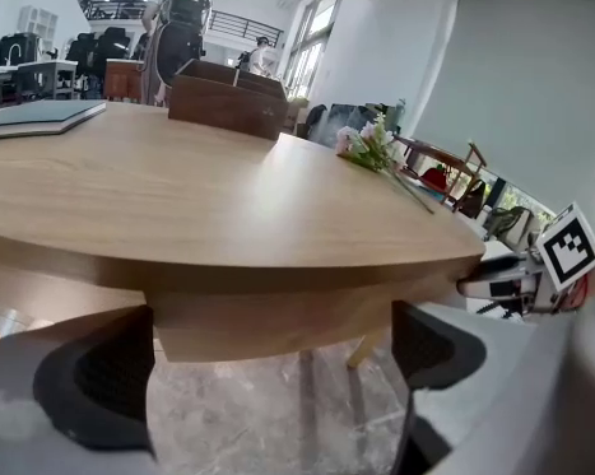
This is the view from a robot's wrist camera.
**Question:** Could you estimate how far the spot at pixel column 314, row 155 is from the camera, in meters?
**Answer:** 0.294 meters

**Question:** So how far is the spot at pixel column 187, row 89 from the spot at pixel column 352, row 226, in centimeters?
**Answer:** 29.9 centimeters

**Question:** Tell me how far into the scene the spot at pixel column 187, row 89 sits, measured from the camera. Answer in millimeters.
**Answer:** 204 millimeters

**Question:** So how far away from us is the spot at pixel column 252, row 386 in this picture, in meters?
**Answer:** 0.370 meters

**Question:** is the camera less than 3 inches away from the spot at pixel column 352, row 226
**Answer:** no

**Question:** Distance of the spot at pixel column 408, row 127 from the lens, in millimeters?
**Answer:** 1470 millimeters

